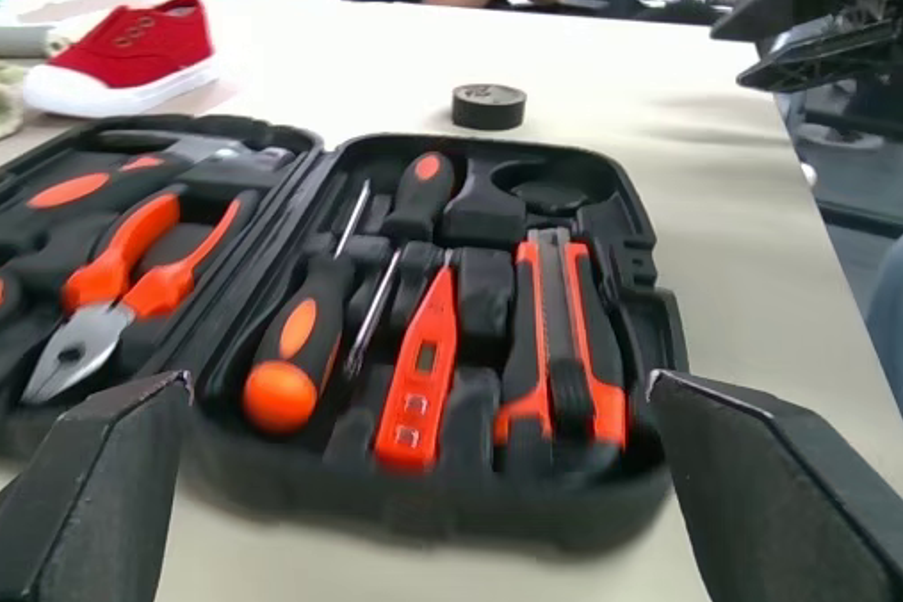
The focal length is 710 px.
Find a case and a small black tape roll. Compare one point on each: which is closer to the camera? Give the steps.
Case: pixel (517, 193), depth ≈ 33.6 cm
Small black tape roll: pixel (481, 107), depth ≈ 45.4 cm
Depths: 33.6 < 45.4
Closer: case
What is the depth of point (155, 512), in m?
0.086
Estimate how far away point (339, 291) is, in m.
0.255
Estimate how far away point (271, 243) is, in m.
0.276
